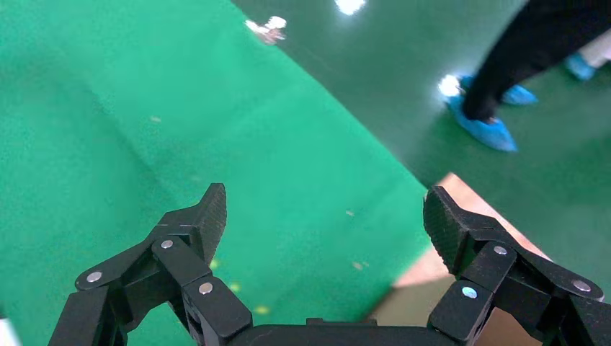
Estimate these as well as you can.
What distance separates the point at (174, 13) from the camera?
[1] 96.5 centimeters
[2] 67.1 centimeters
[3] 138.8 centimeters
[4] 46.6 centimeters
2
i need the depth for the point at (246, 267)
[1] 31.4 centimeters
[2] 49.7 centimeters
2
How far is the point at (165, 58) from me, looking through this camera?
[1] 23.7 centimeters
[2] 14.4 centimeters
[3] 63.4 centimeters
[4] 38.7 centimeters
3
Quick one: depth of the point at (140, 57)?
[1] 297.9 centimeters
[2] 644.6 centimeters
[3] 63.6 centimeters
[4] 137.7 centimeters
3
What's the depth to the point at (281, 96)?
[1] 99.2 centimeters
[2] 36.4 centimeters
[3] 60.1 centimeters
3
